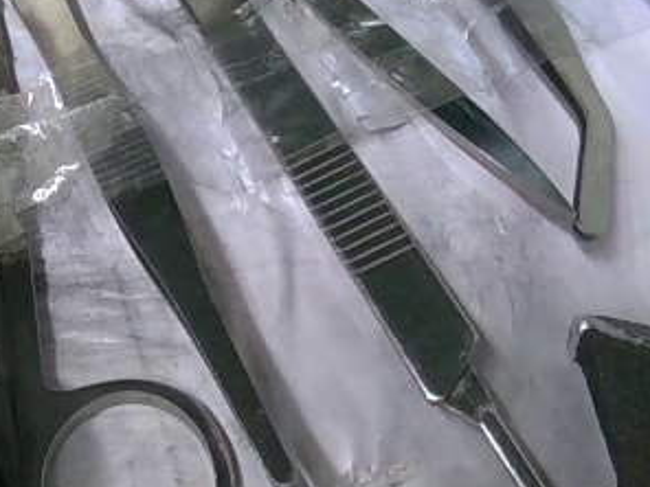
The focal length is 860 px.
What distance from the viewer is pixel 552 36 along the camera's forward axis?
134mm

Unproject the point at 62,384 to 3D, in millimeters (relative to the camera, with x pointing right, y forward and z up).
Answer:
(-32, 102, -17)

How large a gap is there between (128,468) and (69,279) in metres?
0.028

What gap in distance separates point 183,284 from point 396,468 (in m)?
0.034

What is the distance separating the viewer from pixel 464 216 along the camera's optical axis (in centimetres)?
11.9

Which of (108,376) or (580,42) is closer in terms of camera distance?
(108,376)

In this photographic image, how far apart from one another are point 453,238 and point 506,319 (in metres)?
0.013

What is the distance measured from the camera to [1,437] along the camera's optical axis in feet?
0.314

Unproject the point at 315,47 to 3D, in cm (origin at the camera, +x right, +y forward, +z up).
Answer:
(-0.2, 13.8, 3.0)

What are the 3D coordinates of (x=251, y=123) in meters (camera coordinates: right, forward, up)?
(-0.011, 0.127, 0.017)

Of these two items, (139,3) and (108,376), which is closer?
(108,376)

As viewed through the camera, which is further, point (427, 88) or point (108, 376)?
point (427, 88)

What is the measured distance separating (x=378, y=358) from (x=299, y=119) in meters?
0.040

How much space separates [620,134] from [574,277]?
0.076ft

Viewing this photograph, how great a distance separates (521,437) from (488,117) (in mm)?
47

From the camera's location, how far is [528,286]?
0.370 feet

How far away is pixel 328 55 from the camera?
0.449ft

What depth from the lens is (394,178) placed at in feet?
0.401

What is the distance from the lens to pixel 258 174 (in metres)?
0.122

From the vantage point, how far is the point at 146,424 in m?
0.101

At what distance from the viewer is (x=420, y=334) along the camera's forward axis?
0.354 feet
